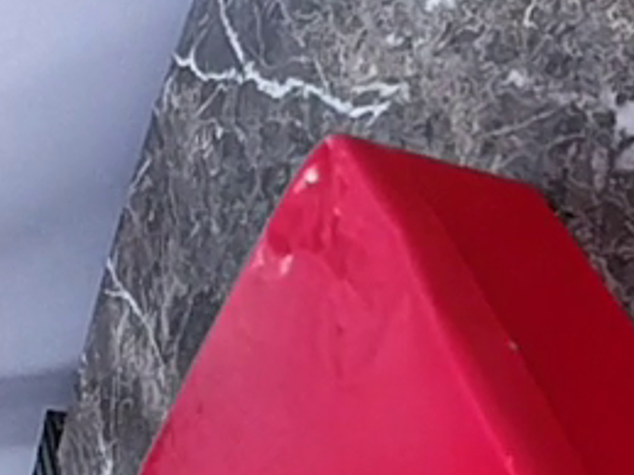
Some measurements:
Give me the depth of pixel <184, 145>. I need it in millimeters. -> Estimated at 504 mm.
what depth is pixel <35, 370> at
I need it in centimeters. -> Pixel <35, 370> sits about 68.2 cm away.
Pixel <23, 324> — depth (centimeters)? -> Its depth is about 65.8 cm.
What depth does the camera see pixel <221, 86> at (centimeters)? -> The depth is 46.7 cm.
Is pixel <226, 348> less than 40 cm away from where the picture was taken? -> yes
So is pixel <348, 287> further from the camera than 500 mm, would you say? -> no
